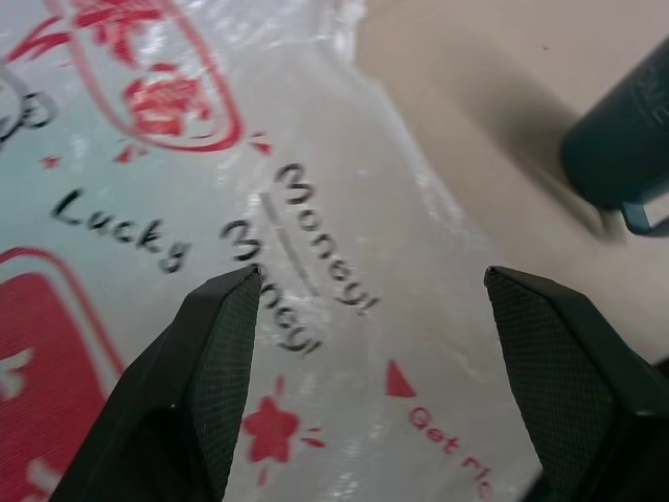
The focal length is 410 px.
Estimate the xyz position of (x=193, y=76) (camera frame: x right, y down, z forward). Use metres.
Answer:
(-0.068, -0.086, 0.198)

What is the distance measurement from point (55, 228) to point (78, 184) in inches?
0.83

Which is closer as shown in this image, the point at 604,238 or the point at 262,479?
the point at 262,479

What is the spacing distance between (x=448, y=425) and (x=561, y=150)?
0.172 metres

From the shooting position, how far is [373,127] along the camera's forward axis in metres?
0.208

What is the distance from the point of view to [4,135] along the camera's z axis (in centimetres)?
16.9

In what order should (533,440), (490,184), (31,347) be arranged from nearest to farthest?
(533,440) → (31,347) → (490,184)

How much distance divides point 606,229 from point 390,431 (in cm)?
16.4

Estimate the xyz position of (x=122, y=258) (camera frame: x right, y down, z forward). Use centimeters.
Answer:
(-8.4, 0.2, 16.2)

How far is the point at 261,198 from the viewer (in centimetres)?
18.6

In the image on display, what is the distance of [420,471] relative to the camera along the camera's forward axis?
0.517 ft

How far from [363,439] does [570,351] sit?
10.9cm

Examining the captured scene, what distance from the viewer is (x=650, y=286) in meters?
0.215

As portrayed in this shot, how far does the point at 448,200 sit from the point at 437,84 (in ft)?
0.247

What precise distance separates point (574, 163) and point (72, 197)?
252 millimetres

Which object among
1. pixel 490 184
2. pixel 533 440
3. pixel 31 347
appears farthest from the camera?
pixel 490 184

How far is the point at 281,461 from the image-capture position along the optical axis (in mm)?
149

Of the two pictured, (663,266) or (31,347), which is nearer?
(31,347)

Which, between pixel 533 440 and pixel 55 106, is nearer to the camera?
pixel 533 440

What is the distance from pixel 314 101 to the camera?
207 millimetres

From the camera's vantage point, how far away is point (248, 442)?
5.87 inches

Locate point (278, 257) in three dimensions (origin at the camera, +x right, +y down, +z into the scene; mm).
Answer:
(-24, 2, 177)

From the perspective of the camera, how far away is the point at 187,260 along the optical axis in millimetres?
169
